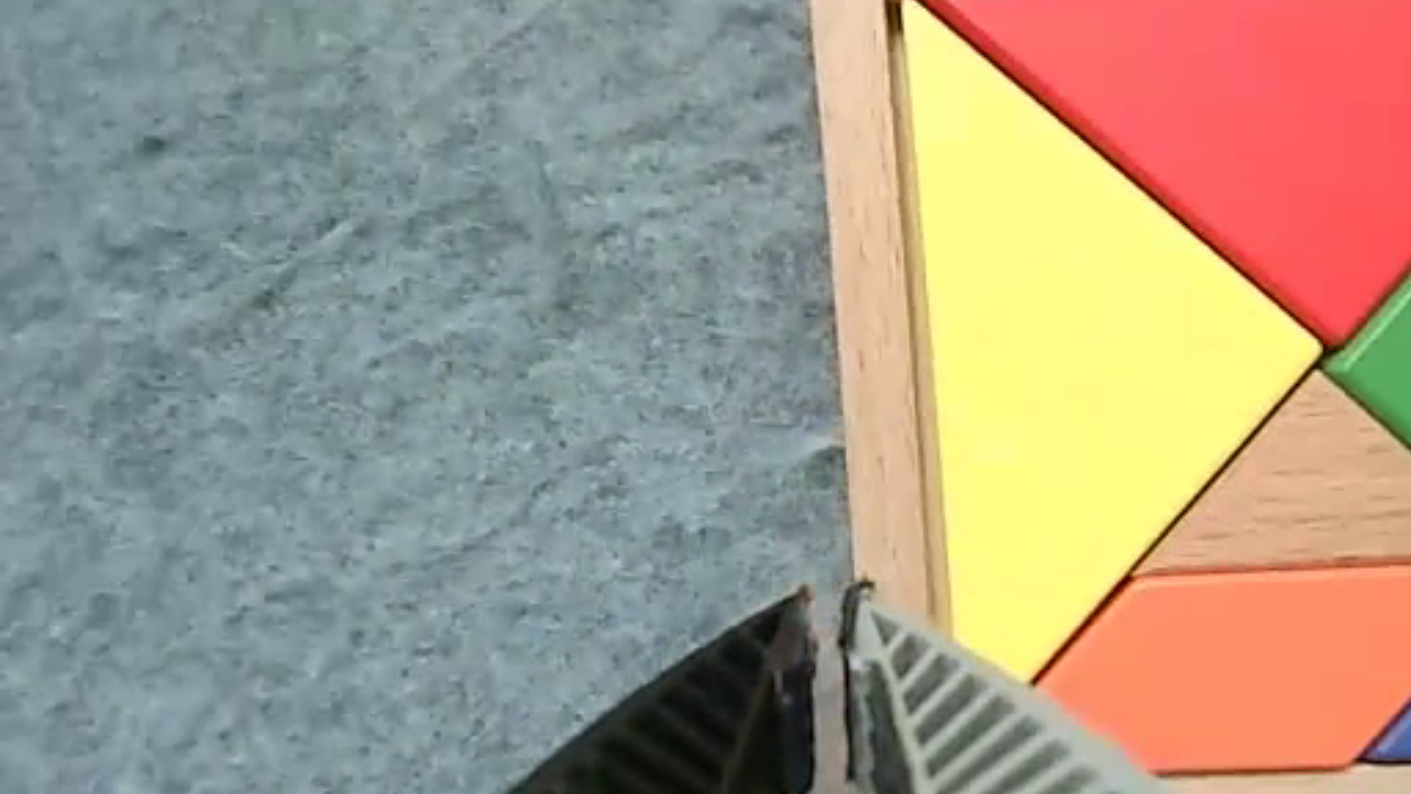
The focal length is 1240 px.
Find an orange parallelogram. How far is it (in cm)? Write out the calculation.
Pixel: (1269, 657)
Edges: (1280, 570), (1289, 771)
Size in pixels = √((1289 − 1280)² + (771 − 570)²) = 201 px
Actual size ≈ 2.5 cm
Depth = focal length × actual size ÷ size in pixels = 1240 × 2.5 ÷ 201 = 15.4 cm
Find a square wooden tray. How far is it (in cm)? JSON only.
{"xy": [863, 202], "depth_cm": 16.0}
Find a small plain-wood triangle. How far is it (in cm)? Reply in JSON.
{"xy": [1337, 511], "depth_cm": 15.3}
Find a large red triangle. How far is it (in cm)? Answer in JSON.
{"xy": [1326, 64], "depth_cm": 15.2}
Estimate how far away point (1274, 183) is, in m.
0.153
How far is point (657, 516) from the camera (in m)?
0.171
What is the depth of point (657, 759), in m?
0.105
